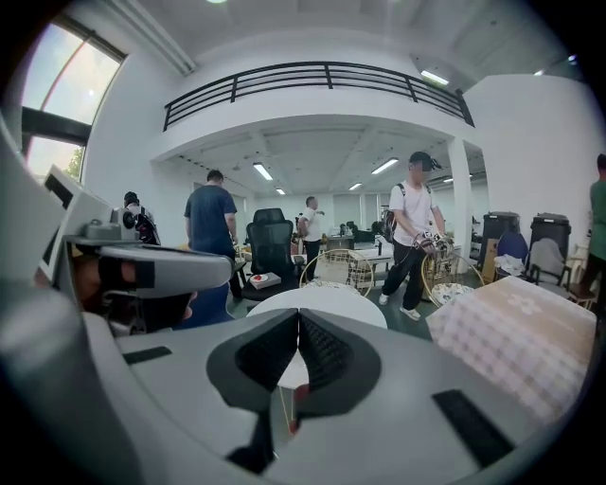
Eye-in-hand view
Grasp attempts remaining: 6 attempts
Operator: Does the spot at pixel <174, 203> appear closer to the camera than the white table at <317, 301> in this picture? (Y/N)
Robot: N
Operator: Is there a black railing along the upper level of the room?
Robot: Yes, there is.
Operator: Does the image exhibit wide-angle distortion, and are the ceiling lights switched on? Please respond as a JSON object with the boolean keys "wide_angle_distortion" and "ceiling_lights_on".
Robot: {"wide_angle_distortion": true, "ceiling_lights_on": true}
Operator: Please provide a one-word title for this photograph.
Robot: Workspace
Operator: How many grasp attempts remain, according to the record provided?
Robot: 6 attempts
